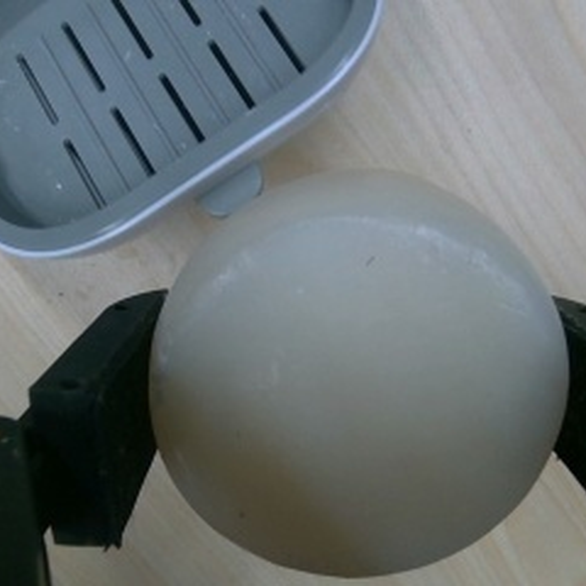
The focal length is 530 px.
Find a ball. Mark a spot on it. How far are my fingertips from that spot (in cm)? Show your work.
Where the fingertips would meet: at (341, 323), depth ≈ 11.2 cm
Ball: at (360, 365), depth ≈ 7.4 cm
Forward = object depth − fingertip depth = 7.4 − 11.2 = -3.8 cm
Right of the fingertips ≈ 0.0 cm
Down from the fingertips ≈ 0.4 cm
Total distance = √(forward² + right² + down²) = √((-3.8)² + 0.0² + 0.4²) = 3.8 cm
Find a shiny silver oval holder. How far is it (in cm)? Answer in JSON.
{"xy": [89, 111], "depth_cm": 15.0}
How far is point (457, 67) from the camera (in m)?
0.186
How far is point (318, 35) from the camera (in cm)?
14.1
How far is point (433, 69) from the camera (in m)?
0.186
